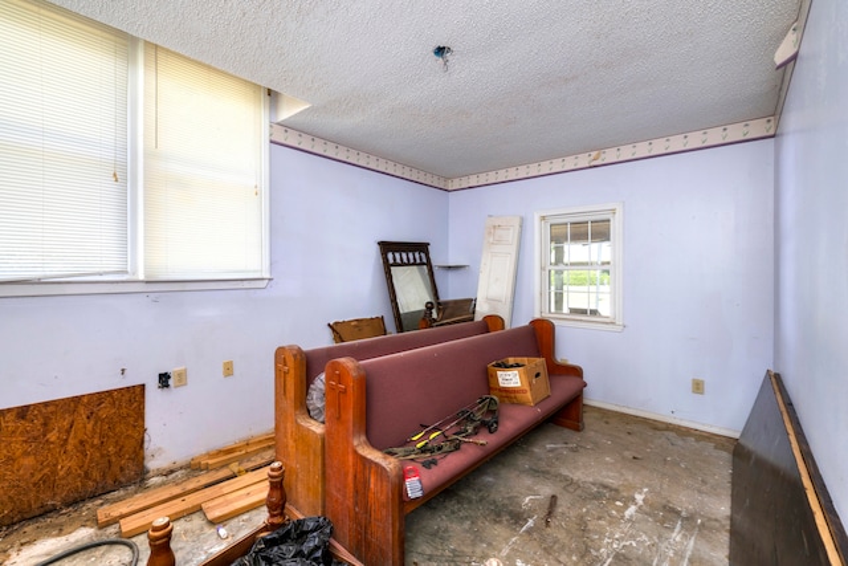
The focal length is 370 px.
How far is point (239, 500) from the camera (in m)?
2.045
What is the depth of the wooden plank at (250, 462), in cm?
253.9
